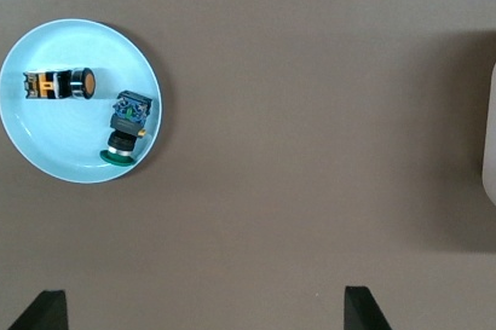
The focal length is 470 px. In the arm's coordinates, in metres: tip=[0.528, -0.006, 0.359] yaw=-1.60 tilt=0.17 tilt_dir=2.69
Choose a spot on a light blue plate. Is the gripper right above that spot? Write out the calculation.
Light blue plate: at (61, 135)
Going straight down, the gripper lands at: (251, 97)
Offset right in the image ≈ -0.221 m
Offset up in the image ≈ -0.043 m
Image right, in the arm's axes = (cos(yaw), sin(yaw)) = (cos(-1.60), sin(-1.60)) = (-0.029, -1.000)
Image up, in the arm's axes = (-sin(yaw), cos(yaw)) = (1.000, -0.029)
Move = offset right × image right + offset up × image up = -0.221 × (-0.029, -1.000) + (-0.043) × (1.000, -0.029) = (-0.037, 0.222) m
New position = tip + move = (0.528, -0.006) + (-0.037, 0.222) = (0.491, 0.216) m
Distance to move = √((-0.037)² + 0.222²) = 0.225 m
Lined up (within 0.02 m)? 0.225 ≥ 0.02, so no
